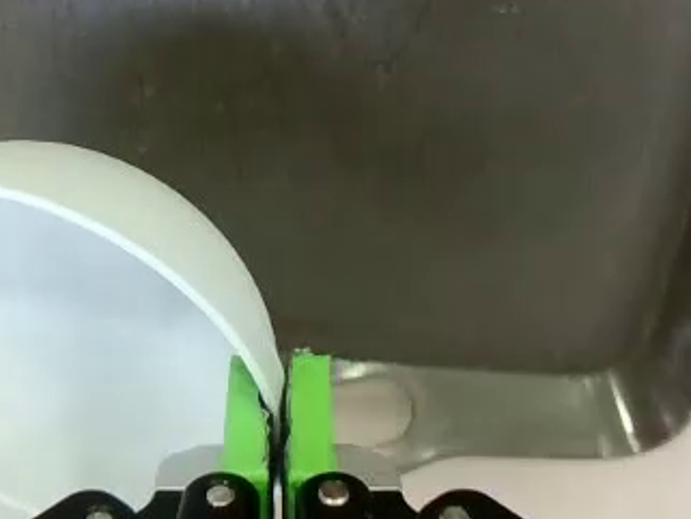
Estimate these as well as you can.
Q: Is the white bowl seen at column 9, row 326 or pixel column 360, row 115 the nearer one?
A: The white bowl seen at column 9, row 326.
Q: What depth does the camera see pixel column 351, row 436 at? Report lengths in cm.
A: 28cm.
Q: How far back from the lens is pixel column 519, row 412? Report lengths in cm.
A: 28cm.
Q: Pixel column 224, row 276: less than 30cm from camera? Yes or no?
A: Yes.
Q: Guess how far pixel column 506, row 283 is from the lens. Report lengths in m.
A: 0.26m.
